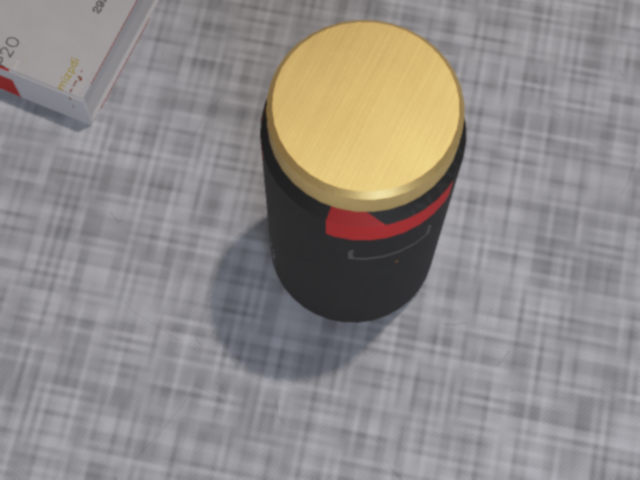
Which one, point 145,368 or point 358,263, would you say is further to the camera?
point 145,368

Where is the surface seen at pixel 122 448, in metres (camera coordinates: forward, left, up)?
(0.506, 0.082, -0.087)

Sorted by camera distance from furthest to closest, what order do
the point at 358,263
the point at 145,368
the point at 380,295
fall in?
the point at 145,368
the point at 380,295
the point at 358,263

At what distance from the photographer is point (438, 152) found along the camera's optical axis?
39.4 centimetres

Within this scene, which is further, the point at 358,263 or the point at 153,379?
the point at 153,379

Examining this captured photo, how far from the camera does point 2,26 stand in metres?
0.541

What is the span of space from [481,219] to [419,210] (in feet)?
0.455

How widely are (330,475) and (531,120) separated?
18.6 cm

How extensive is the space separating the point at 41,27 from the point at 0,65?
2.5 cm

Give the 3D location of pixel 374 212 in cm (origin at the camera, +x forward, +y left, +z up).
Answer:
(40.4, -1.8, 0.9)

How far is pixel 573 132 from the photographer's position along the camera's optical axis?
555 mm

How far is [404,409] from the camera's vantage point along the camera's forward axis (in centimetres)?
51.2

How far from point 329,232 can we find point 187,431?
13.6cm

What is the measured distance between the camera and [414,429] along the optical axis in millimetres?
509

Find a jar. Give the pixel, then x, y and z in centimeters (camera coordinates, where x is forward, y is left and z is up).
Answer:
[359,166], at (39.2, -1.3, 2.4)

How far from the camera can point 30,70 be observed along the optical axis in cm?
53.4

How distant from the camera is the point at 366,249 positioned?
1.404 feet

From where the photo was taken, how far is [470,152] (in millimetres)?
552
